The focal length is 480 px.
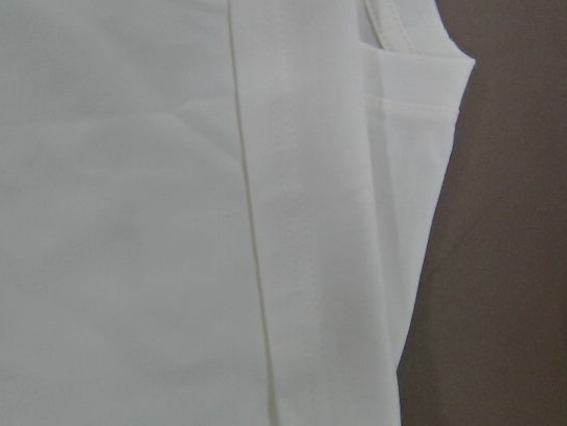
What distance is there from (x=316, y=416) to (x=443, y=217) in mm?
92

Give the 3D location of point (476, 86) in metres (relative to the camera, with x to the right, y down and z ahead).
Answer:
(0.079, -0.052, 0.199)

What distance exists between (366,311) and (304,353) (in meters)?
0.03

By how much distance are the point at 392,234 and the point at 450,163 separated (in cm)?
3.8

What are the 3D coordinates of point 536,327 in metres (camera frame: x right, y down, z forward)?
(0.103, 0.047, 0.194)

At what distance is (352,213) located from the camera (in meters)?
0.19

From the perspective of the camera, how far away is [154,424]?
6.84 inches

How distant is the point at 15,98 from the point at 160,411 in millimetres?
125

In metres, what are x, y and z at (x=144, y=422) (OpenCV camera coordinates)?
(-0.050, 0.075, 0.173)

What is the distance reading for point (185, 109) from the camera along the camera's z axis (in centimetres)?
18.3

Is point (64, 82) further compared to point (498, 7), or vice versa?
point (498, 7)

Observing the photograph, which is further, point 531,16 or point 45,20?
point 531,16

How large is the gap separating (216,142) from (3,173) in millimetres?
76

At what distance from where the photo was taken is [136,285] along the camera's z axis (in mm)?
177

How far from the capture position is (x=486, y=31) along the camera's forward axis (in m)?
0.20

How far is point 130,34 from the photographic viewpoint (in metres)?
0.18

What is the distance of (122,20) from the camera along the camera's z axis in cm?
18.1

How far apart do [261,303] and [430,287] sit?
6.8 cm

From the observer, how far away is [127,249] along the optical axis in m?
0.18

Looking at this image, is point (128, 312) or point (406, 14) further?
point (406, 14)

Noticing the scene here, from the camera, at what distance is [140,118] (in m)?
0.18
